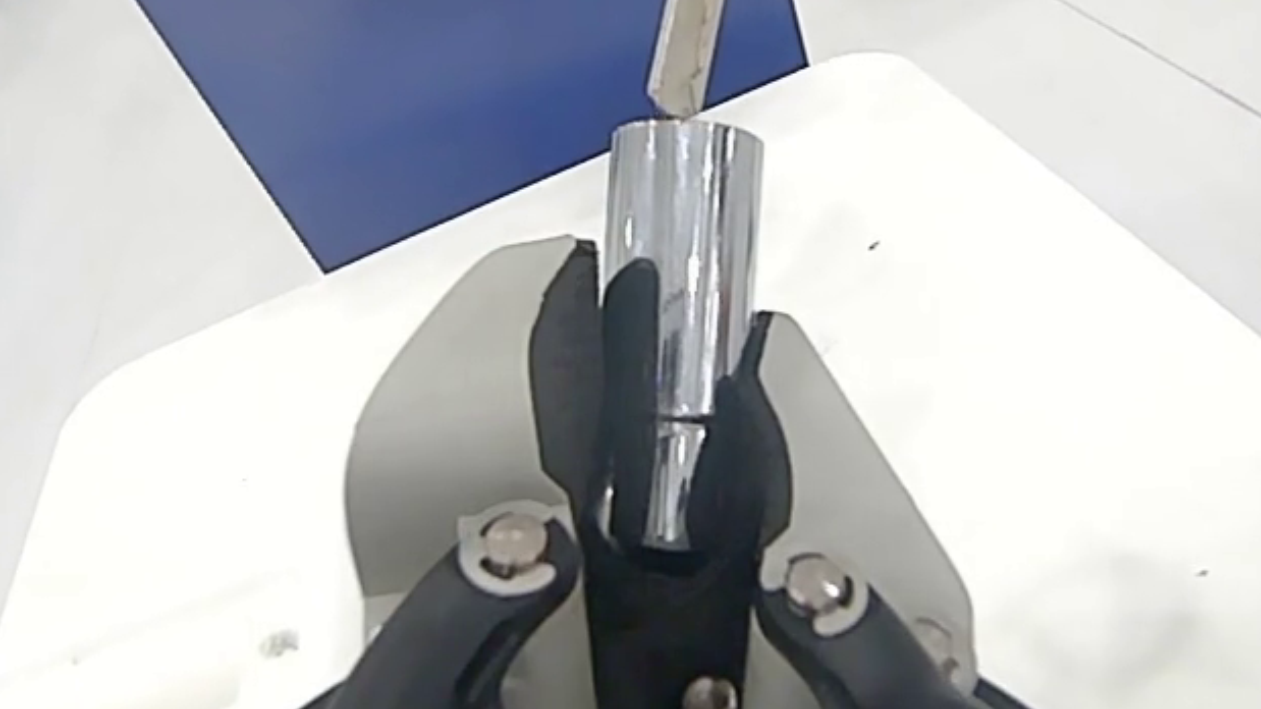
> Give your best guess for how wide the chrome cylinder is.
approx. 18 mm
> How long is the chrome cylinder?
approx. 54 mm
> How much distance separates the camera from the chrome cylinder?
approx. 124 mm
